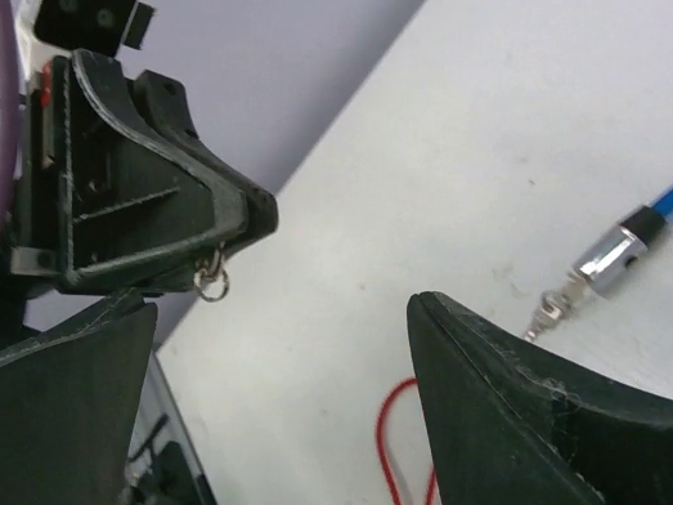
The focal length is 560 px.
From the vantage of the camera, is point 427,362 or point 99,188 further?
point 99,188

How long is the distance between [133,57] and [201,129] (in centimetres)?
11.5

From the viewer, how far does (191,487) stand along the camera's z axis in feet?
1.77

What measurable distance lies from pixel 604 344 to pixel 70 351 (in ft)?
1.17

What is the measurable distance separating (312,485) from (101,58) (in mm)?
371

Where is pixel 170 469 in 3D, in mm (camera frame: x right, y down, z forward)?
(-173, 225, 573)

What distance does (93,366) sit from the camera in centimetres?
10.5

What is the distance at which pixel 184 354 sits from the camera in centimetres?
67.4

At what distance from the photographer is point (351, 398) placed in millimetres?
481

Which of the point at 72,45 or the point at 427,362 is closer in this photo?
the point at 427,362

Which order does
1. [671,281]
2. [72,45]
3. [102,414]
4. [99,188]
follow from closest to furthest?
1. [102,414]
2. [99,188]
3. [72,45]
4. [671,281]

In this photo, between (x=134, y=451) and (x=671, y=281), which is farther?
(x=134, y=451)

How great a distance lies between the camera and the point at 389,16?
73.4 cm

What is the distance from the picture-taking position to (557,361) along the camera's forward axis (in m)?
0.10

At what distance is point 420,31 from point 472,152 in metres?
0.23

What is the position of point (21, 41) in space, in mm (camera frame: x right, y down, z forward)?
(-146, -97, 242)

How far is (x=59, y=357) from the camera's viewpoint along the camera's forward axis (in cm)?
9.3

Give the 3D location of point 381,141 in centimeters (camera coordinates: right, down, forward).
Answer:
(4.9, -12.5, 62.7)

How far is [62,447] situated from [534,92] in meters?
0.51

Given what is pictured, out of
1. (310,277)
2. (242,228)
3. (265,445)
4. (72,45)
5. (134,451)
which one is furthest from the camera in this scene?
(134,451)

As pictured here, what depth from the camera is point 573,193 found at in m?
0.44

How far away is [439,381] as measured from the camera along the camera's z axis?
0.409ft

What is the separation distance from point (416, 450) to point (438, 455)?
31.3cm
